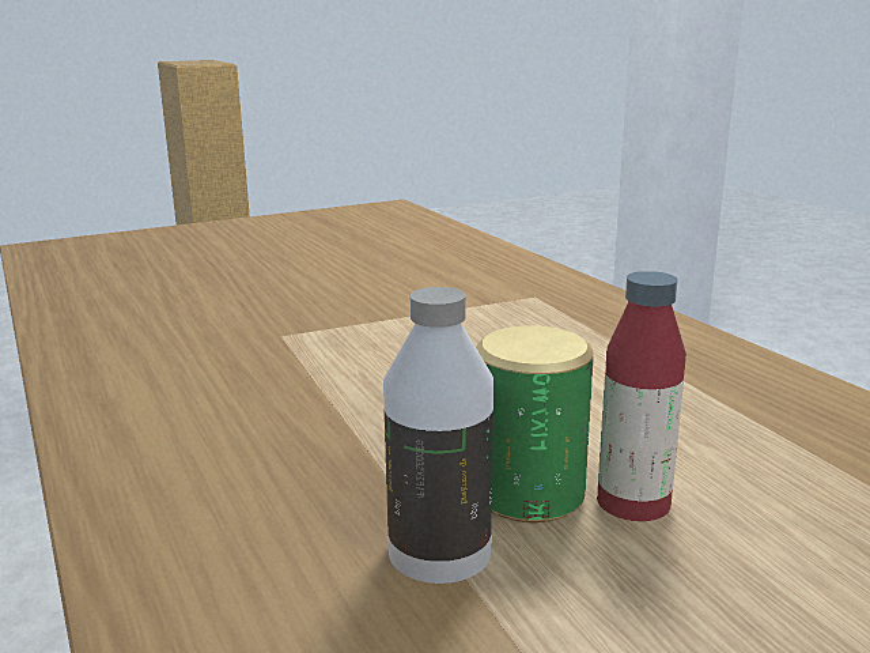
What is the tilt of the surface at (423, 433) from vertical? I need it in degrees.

1°

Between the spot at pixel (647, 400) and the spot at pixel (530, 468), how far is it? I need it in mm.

83 mm

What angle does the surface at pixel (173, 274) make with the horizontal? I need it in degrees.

0°

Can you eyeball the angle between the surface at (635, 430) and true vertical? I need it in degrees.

0°

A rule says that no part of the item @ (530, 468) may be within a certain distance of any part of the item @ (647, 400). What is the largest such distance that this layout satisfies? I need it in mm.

8 mm

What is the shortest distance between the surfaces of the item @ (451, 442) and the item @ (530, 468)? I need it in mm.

20 mm

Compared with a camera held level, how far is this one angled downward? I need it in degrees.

20°

